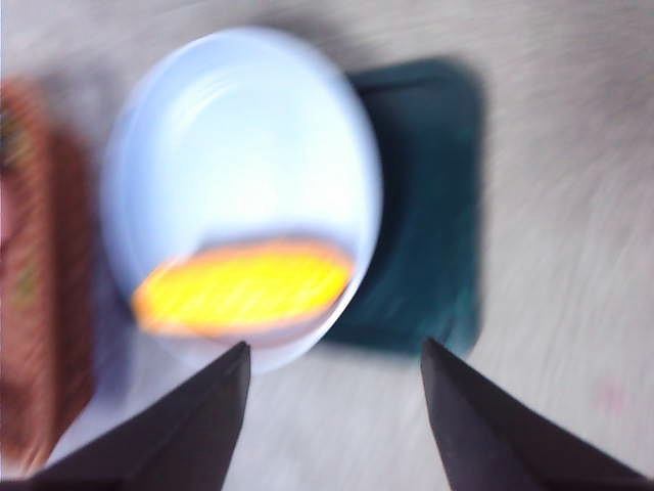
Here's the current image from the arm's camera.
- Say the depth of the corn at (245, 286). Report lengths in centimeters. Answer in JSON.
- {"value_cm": 24.9}
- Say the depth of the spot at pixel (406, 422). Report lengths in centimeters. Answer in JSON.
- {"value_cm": 25.6}
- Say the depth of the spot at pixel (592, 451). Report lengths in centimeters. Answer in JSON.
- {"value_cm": 7.1}
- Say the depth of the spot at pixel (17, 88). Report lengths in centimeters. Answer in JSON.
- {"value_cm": 31.5}
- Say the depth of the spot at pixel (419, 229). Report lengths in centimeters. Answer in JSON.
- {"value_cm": 24.4}
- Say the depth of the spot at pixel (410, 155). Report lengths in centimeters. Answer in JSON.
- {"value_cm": 24.4}
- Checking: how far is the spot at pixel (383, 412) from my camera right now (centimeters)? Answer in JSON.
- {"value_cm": 26.2}
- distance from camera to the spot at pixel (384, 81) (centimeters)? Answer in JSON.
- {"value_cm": 24.7}
